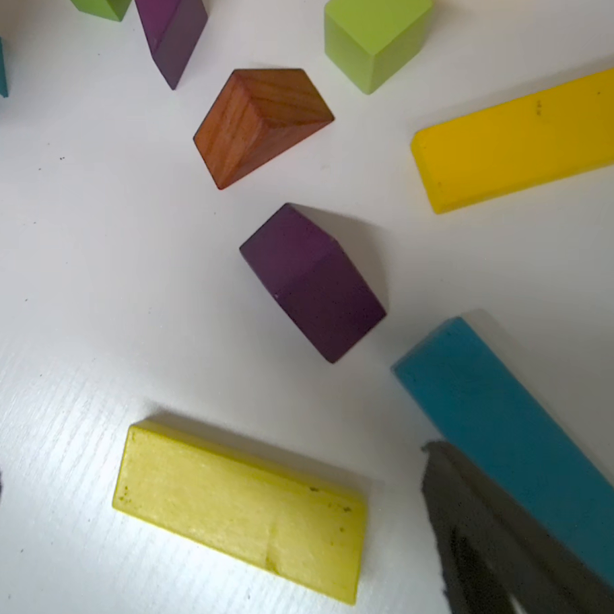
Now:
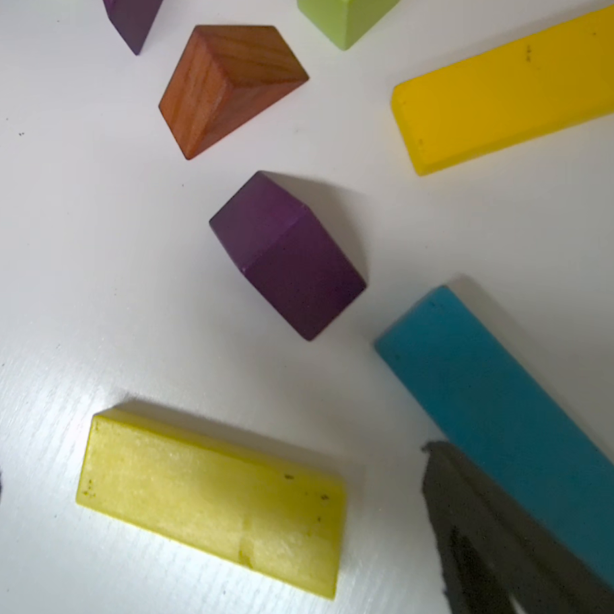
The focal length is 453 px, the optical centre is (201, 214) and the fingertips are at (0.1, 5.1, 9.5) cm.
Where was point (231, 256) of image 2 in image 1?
[263, 282]
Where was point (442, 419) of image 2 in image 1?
[456, 439]
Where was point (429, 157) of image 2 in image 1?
[446, 197]
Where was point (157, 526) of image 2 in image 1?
[189, 532]
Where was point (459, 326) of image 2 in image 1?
[473, 354]
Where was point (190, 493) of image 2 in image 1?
[221, 502]
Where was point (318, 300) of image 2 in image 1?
[341, 326]
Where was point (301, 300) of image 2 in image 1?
[325, 325]
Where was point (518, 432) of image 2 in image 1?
[526, 453]
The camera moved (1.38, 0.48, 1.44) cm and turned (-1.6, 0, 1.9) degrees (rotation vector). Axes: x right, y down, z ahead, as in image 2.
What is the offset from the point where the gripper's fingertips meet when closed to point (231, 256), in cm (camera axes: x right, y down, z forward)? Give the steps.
Match in image 1: (263, 282)
Lens distortion: small
With the camera's turn undone = (263, 282) rotated by (1.6, 0, -1.9) degrees = (265, 267)
Shift in x = 265 - 231 = 34 px
Pixels from centre = 265 - 201 = 64 px
Depth = (focal length · move right - pixels from centre · move ahead) / shift = (453 · 1.38 - 64 · 1.44) / 34 = (625.14 - 92.16) / 34 = 532.98 / 34 = 15.7 cm
Right of the camera = (x - centre x) · depth / focal length = (231 - 201) · 15.7 / 453 = 1.0 cm
Down from the camera = (y - centre y) · depth / focal length = (256 - 214) · 15.7 / 453 = 1.5 cm
Offset = (right, down, depth) - fingertips = (1.0, 1.5, 15.7) - (0.1, 5.1, 9.5) = (0.9, -3.6, 6.2) cm
Between the fingers? no
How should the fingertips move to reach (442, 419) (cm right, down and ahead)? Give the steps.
Match in image 1: (456, 439)
Lens distortion: small
With the camera's turn undone = (456, 439) rotated by (1.6, 0, -1.9) degrees = (460, 415)
Shift in x = 460 - 442 = 18 px
Pixels from centre = 460 - 201 = 259 px
Depth = (focal length · move right - pixels from centre · move ahead) / shift = (453 · 1.38 - 259 · 1.44) / 18 = (625.14 - 372.96) / 18 = 252.18 / 18 = 14.0 cm
Right of the camera ≈ 7.4 cm
Down from the camera ≈ 5.9 cm
Offset = (right, down, depth) - fingertips = (7.4, 5.9, 14.0) - (0.1, 5.1, 9.5) = (7.3, 0.8, 4.5) cm
Between the fingers? no
